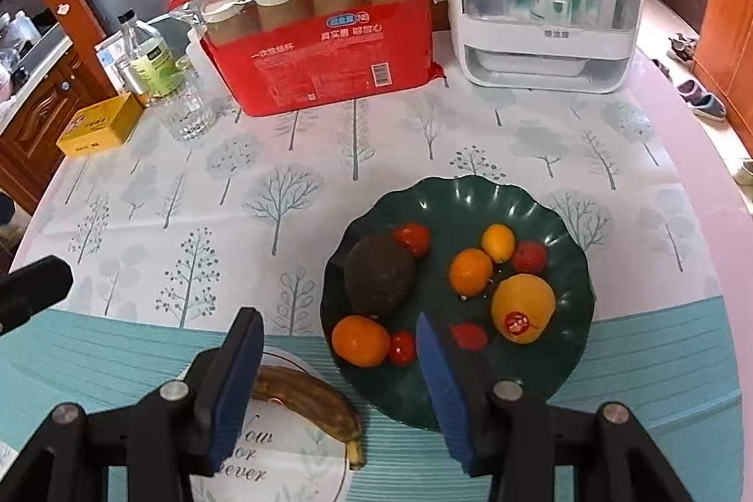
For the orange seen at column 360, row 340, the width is 1.8 inches.
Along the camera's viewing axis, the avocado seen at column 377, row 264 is 12.2 inches out.
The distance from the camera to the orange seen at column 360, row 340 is 11.2 inches.
